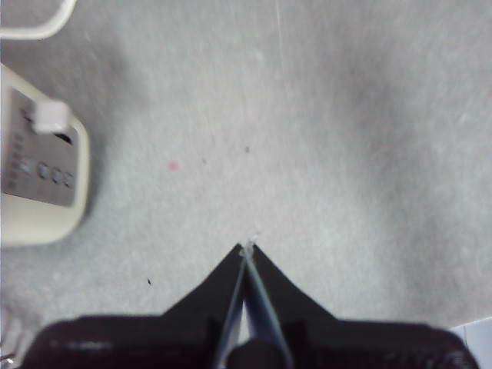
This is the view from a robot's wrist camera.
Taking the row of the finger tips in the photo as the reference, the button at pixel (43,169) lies above it.
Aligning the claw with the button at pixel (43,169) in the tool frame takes 17.8 cm left and 2.4 cm down.
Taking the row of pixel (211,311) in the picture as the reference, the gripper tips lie above it.
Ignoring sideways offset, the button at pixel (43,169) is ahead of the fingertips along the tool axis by 16.7 cm.
